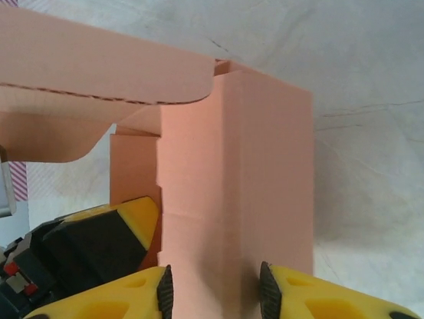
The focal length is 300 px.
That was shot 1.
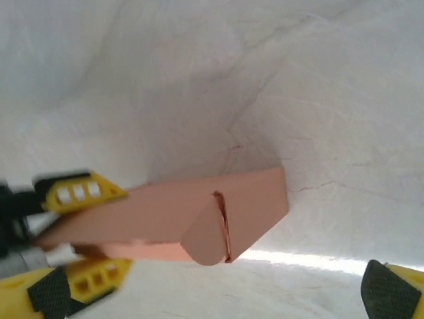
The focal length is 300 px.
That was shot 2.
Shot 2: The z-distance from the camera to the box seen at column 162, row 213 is seven inches.
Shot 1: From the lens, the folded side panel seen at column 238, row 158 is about four inches away.
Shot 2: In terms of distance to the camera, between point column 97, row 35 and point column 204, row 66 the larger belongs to point column 97, row 35.
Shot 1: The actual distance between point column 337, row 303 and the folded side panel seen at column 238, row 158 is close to two inches.
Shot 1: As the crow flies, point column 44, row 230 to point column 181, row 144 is five inches.
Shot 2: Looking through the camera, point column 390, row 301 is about three inches away.
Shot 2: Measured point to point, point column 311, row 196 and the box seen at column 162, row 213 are five inches apart.
